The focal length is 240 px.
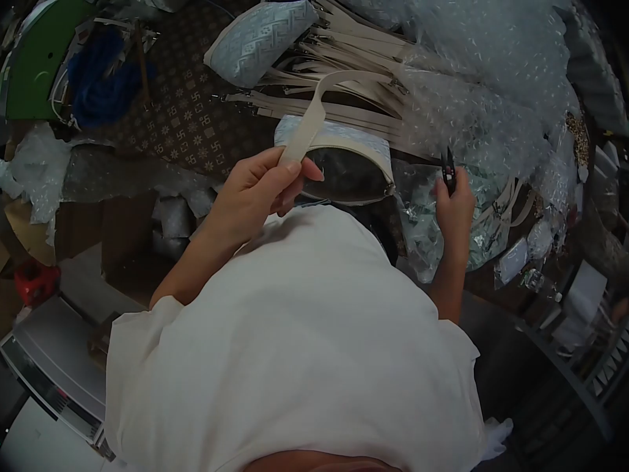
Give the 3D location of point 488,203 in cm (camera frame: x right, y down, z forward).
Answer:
(40.9, -7.6, 45.5)

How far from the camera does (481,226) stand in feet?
1.572

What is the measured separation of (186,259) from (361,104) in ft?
1.408

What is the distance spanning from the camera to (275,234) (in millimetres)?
271

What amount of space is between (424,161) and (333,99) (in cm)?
23.8

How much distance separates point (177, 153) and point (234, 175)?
370 millimetres

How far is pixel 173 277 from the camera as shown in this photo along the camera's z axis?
26.2 centimetres

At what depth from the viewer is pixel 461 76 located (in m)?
0.352

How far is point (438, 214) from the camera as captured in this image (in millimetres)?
324

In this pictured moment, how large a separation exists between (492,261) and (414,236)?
32.7 cm

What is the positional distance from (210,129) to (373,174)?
13.77 inches

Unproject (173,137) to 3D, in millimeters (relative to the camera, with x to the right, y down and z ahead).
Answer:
(-313, -224, 443)

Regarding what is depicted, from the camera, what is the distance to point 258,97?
1.390 ft

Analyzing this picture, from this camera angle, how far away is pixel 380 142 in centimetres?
40.6

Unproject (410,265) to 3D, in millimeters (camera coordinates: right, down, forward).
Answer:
(227, 69, 537)

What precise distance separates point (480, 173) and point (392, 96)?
0.253 metres

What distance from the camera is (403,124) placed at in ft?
1.448

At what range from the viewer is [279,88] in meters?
0.425
